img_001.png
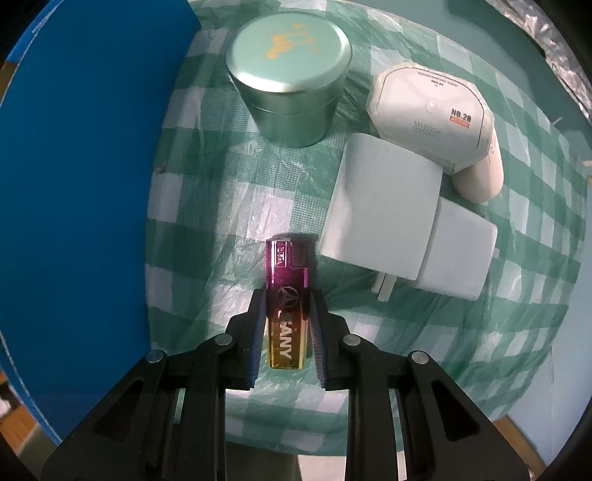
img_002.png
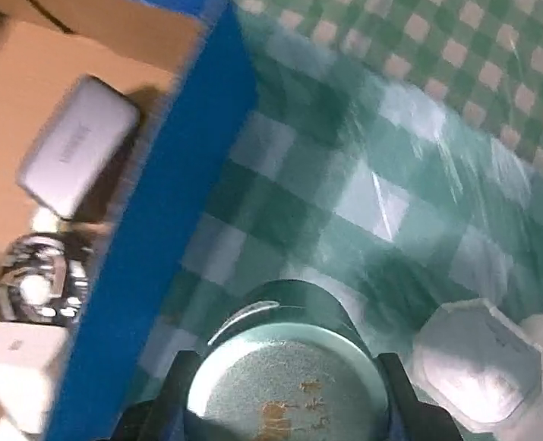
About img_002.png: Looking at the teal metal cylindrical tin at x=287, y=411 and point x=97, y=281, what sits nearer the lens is the teal metal cylindrical tin at x=287, y=411.
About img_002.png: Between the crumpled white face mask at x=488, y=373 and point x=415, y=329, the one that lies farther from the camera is point x=415, y=329.
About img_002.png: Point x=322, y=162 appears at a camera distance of 24 cm.
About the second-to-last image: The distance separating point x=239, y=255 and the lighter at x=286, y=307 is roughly 4 cm.
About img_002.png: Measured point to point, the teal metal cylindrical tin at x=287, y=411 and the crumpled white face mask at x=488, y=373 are 14 cm apart.
